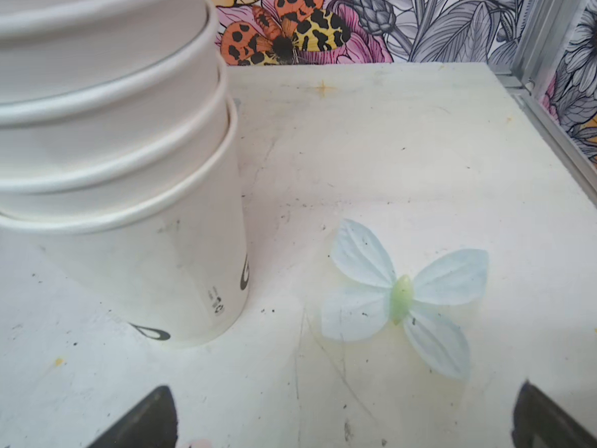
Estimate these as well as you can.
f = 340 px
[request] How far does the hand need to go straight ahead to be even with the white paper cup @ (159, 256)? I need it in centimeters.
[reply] Approx. 3.9 centimeters.
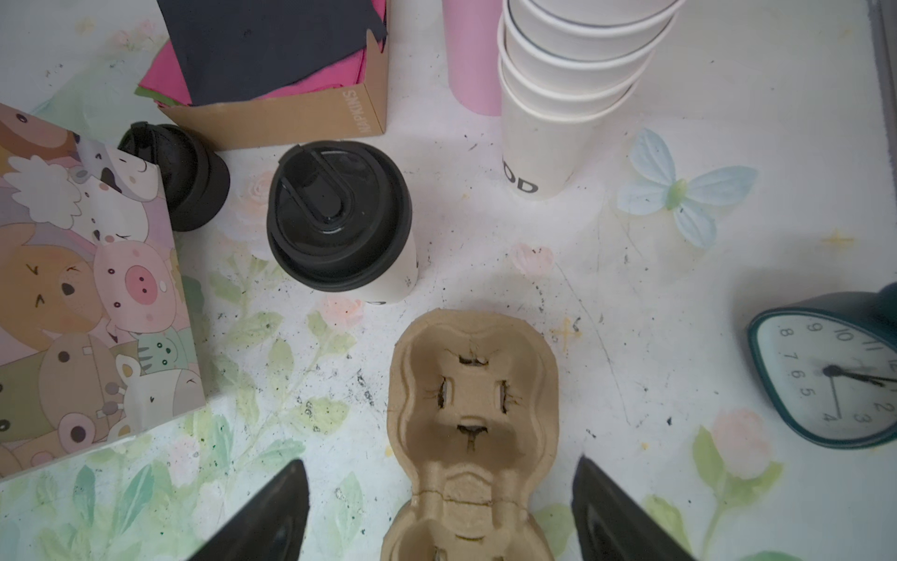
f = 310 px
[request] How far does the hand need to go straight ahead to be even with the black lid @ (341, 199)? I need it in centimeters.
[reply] Approx. 11.5 centimeters.
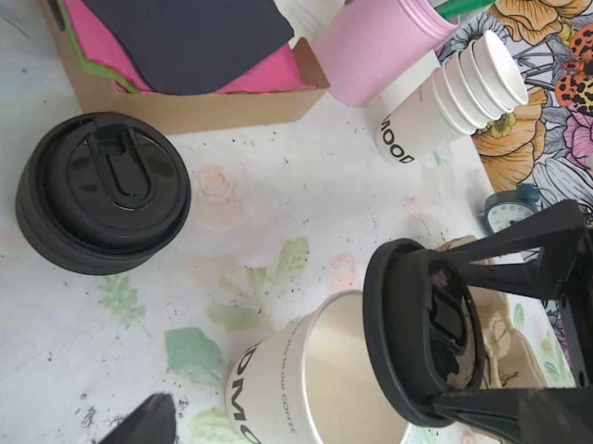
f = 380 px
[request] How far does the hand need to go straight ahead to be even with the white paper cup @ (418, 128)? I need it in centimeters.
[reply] Approx. 39.1 centimeters.
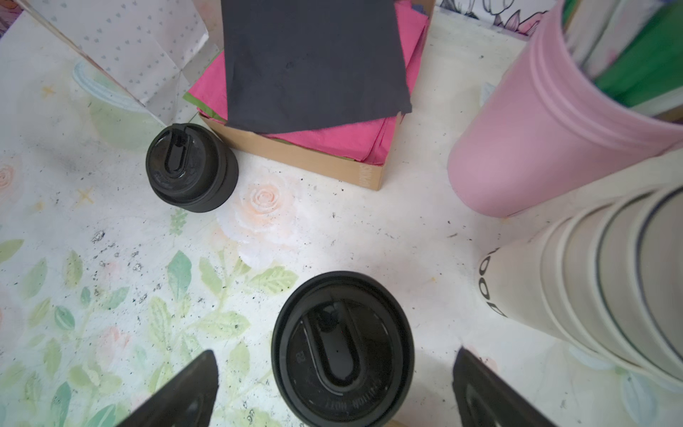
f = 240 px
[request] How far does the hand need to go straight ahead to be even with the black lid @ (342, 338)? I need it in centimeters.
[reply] Approx. 3.2 centimeters.
